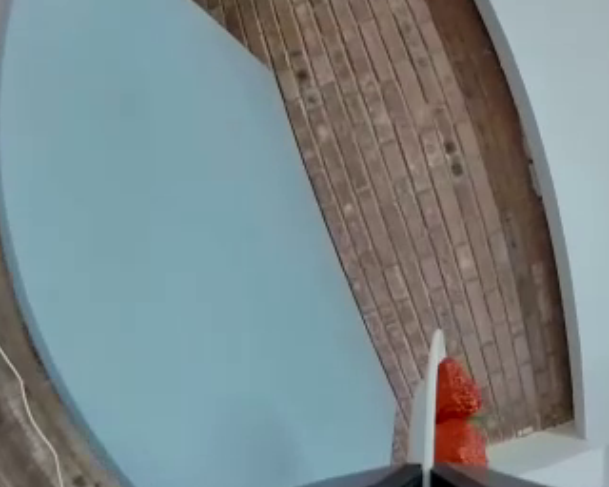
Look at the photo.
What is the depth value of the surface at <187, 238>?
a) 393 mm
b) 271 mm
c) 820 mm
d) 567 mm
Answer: a)
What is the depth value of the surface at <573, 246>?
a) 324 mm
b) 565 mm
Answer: b)
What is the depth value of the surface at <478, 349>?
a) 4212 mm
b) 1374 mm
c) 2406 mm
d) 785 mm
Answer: d)
